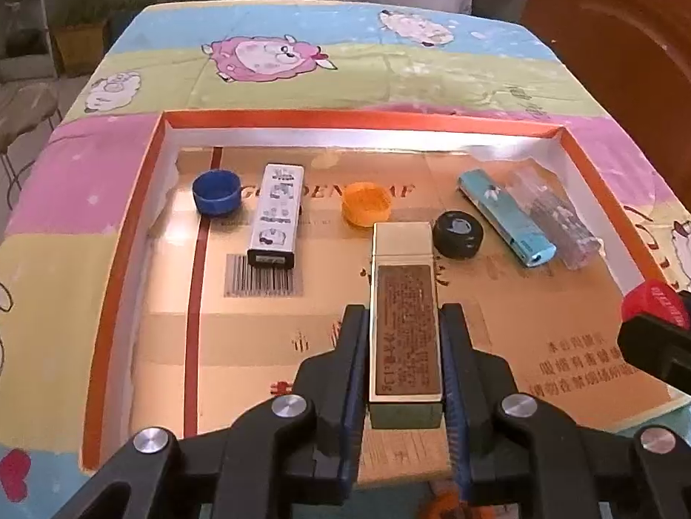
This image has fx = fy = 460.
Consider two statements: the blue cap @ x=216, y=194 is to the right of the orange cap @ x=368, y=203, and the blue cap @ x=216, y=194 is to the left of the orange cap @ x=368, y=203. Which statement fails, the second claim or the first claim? The first claim
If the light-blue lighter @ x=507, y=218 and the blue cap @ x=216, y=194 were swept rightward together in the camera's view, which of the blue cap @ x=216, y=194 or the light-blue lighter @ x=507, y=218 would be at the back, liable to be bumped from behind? The blue cap
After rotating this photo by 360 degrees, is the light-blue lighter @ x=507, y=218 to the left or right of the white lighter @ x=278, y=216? Right
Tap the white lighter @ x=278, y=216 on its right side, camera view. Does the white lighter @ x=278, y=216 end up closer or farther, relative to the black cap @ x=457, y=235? Farther
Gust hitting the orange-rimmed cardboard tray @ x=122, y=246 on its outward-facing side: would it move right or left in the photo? Right
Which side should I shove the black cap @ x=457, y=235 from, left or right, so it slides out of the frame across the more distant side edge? Right
